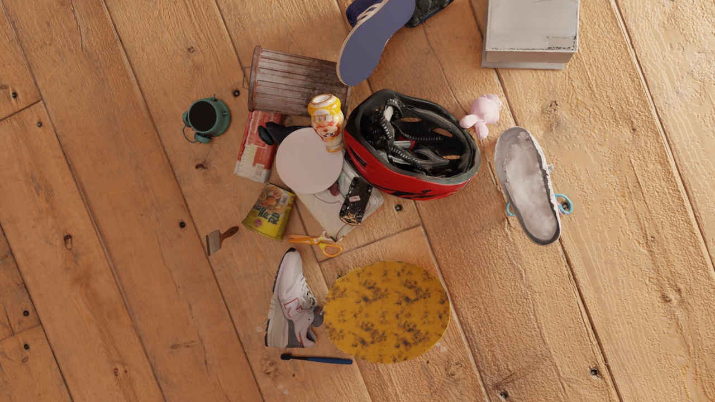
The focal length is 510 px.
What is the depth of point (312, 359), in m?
1.16
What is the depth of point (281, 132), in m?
1.08
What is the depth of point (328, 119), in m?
0.95
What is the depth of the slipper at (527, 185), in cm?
101.1
